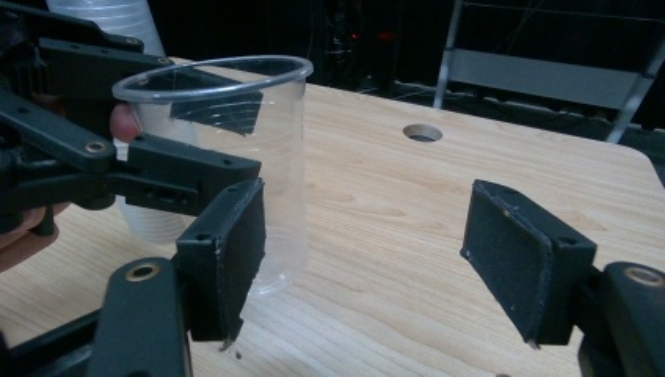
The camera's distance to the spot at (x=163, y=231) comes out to 0.268 metres.
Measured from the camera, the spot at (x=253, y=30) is 1.575 metres away.
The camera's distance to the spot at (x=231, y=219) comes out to 0.074 metres.
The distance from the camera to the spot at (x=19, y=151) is 0.092 metres.
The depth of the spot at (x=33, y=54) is 0.128 metres.
